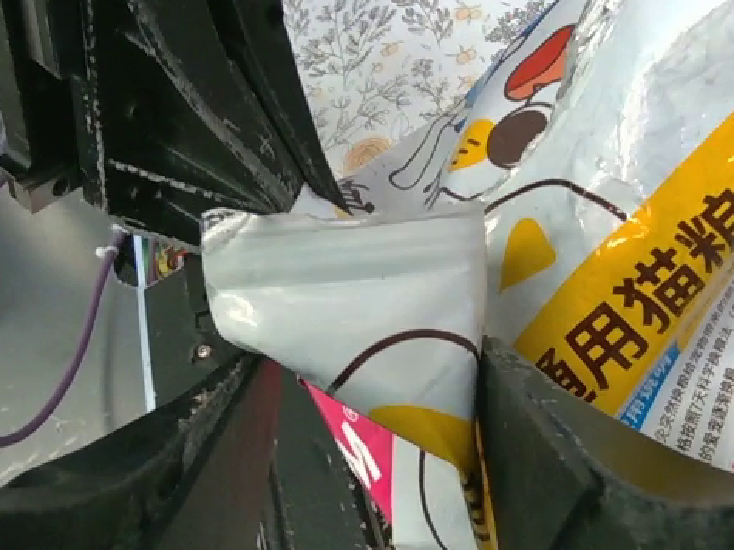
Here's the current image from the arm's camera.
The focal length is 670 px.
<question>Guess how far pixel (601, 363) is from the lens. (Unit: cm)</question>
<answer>~15.1 cm</answer>
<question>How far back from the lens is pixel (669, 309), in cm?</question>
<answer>~15.1 cm</answer>
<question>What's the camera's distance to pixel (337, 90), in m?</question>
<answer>~0.529 m</answer>
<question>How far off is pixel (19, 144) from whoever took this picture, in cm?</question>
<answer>~18.2 cm</answer>
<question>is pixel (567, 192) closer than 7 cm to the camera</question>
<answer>no</answer>
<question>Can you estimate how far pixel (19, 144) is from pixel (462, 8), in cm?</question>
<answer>~40.9 cm</answer>
